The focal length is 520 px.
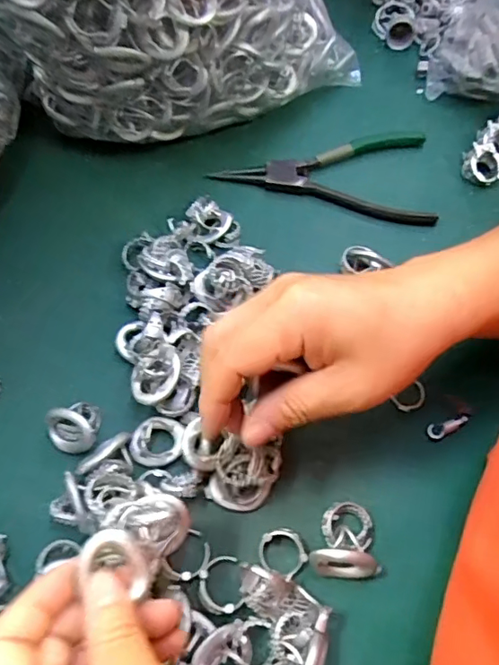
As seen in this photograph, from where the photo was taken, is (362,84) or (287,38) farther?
(362,84)

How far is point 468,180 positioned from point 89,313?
304 millimetres

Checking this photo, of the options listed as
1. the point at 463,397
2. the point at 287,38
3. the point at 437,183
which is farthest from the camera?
the point at 437,183

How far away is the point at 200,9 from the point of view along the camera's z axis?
299 mm

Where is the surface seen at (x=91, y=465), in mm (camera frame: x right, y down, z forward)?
(-85, 72, 283)

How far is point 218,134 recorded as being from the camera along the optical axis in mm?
414

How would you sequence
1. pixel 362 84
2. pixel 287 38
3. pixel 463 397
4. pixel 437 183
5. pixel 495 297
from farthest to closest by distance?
1. pixel 362 84
2. pixel 437 183
3. pixel 287 38
4. pixel 463 397
5. pixel 495 297

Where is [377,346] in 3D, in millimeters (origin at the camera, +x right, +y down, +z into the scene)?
(55, 6, 224)

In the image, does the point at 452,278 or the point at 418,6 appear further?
the point at 418,6

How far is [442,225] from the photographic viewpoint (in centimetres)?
38.7

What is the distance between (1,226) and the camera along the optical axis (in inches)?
14.87

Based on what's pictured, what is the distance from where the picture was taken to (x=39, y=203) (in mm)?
391

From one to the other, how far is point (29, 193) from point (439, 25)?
15.17 inches

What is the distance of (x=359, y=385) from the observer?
22.7 cm

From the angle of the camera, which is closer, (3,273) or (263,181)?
(3,273)

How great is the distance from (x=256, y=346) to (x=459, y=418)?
16.9cm

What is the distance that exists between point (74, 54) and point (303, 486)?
292mm

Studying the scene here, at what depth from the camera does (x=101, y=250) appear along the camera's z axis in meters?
0.376

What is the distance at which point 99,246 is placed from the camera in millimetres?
378

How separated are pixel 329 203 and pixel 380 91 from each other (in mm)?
132

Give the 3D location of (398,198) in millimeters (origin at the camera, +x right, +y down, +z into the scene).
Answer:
(113, -101, 396)

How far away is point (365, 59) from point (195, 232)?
0.808 feet

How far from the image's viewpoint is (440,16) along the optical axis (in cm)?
47.2
